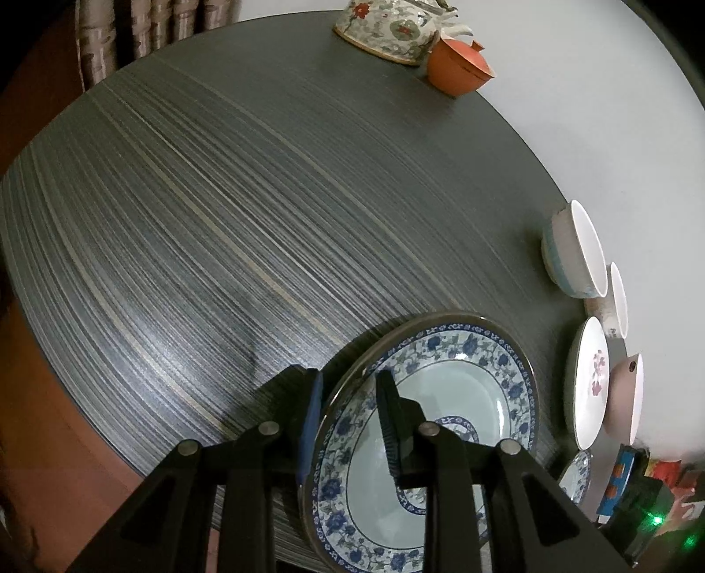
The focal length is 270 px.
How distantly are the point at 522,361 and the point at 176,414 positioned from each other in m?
0.218

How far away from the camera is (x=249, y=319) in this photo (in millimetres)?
124

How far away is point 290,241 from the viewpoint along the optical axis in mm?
141

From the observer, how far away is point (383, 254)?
0.162 m

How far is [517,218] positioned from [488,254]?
8.8cm

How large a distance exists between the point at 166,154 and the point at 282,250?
0.338ft

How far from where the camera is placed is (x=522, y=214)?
0.251 metres

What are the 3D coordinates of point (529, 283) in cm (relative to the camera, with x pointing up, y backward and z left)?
(1.9, -22.5, -17.5)

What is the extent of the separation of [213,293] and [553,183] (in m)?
0.514

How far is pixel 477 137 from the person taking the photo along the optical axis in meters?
0.255

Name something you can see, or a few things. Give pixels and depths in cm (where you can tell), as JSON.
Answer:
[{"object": "green light", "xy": [657, 520]}, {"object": "floral teapot", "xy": [388, 26]}, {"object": "round dark table", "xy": [220, 220], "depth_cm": 12.8}, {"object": "orange lidded cup", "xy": [458, 66]}, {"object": "blue-and-white floral plate", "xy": [445, 396], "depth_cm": 15.2}]

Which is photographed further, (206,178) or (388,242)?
(388,242)

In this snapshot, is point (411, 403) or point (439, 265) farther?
point (439, 265)

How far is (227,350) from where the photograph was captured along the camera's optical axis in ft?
0.384

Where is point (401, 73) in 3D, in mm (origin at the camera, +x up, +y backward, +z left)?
(273, -233, -59)

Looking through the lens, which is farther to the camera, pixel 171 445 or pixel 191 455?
pixel 171 445

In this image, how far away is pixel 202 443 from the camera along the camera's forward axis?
10.2 centimetres

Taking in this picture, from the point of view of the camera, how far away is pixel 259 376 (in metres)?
0.121
